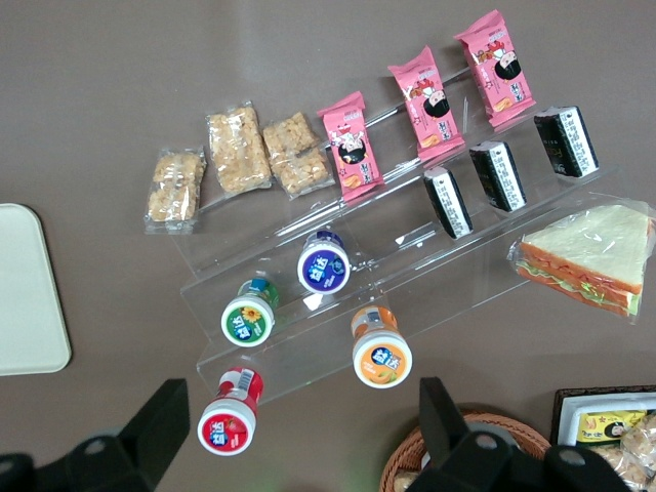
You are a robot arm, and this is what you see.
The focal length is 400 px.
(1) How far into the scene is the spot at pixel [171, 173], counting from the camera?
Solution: Estimated at 0.526 m.
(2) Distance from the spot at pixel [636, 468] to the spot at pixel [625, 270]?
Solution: 0.479 m
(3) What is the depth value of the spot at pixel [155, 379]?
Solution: Maybe 0.629 m.
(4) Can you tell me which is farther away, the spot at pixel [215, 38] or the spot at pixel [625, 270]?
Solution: The more distant is the spot at pixel [215, 38].
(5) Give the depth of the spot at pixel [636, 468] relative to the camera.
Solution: 0.613 m, roughly.
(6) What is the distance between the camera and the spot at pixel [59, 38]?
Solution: It's 0.516 m away.
